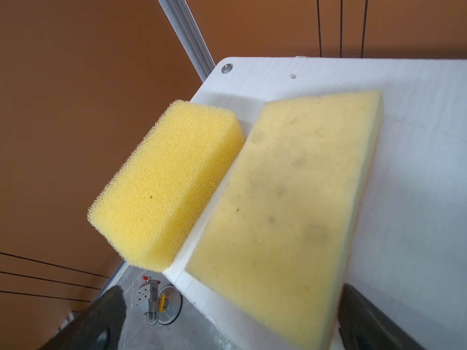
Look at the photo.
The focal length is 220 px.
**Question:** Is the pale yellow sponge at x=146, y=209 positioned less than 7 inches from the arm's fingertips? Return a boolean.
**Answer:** true

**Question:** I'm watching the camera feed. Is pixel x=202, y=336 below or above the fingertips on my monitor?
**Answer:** below

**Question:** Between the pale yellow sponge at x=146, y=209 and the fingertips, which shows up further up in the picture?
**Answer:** the pale yellow sponge at x=146, y=209

